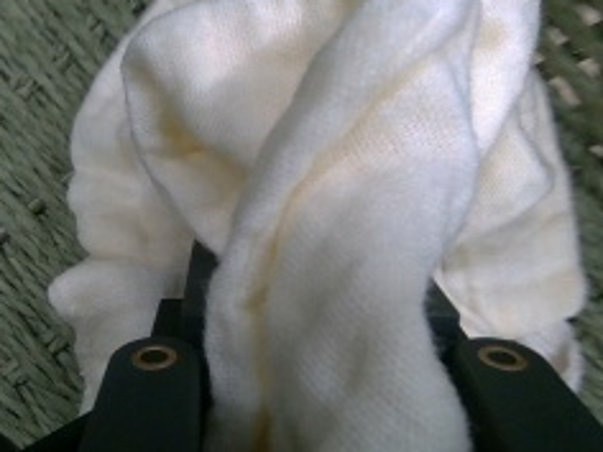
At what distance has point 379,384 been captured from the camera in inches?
2.50

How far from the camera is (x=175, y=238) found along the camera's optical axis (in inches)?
4.06

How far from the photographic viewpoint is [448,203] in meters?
0.073

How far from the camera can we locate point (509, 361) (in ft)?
0.262

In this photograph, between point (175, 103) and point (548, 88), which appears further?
point (548, 88)

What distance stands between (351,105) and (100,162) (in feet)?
0.181

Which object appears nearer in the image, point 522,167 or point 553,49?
point 522,167

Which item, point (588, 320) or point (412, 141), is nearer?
point (412, 141)

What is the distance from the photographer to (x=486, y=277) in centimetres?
10.5

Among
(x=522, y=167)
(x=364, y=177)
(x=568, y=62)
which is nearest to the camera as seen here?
(x=364, y=177)

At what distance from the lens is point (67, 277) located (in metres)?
0.102

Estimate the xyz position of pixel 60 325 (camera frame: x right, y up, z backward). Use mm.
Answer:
(-55, -23, -121)

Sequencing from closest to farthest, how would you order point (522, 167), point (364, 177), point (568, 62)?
point (364, 177)
point (522, 167)
point (568, 62)

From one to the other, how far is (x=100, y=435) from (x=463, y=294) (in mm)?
70

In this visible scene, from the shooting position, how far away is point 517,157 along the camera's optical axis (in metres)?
0.099

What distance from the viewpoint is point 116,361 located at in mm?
73

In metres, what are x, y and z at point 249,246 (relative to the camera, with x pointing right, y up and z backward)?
(-0.007, -0.003, -0.074)

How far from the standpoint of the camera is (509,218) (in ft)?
0.333

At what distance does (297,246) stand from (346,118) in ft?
0.059

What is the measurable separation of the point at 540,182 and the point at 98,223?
81 millimetres

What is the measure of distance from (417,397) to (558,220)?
0.061m

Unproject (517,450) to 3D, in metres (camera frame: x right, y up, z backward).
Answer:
(0.023, -0.024, -0.060)

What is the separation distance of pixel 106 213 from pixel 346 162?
0.053 meters
